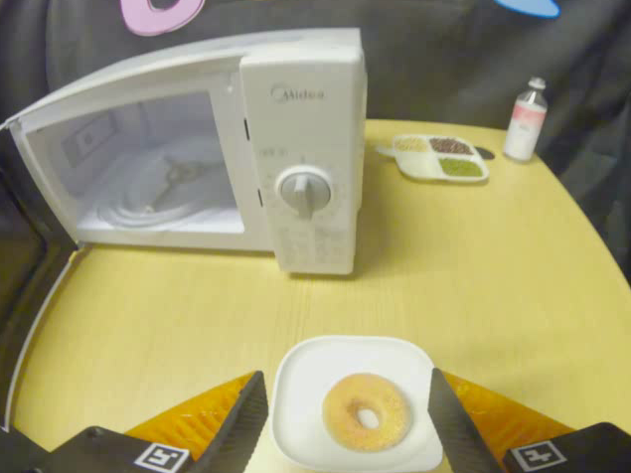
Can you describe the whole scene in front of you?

I'm looking at a yellowish wooden table with a white microwave standing open and empty on the left. Between my gripper's fingers there is a donut on a white square plate. Farther back are a divided white tray of small grain-like bits and a clear bottle with a pink and white lower part, all in front of a dark backdrop.

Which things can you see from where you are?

I can see a microwave, a donut on a plate, a divided tray of grain-like bits, a bottle and a table.

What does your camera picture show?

It shows a tabletop with an open white microwave, a plated donut close to my gripper, and a sectioned tray and a bottle at the back.

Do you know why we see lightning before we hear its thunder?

Light travels much faster than sound, so the flash reaches us first.

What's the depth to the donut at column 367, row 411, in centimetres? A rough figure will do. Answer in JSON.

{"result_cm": 22}

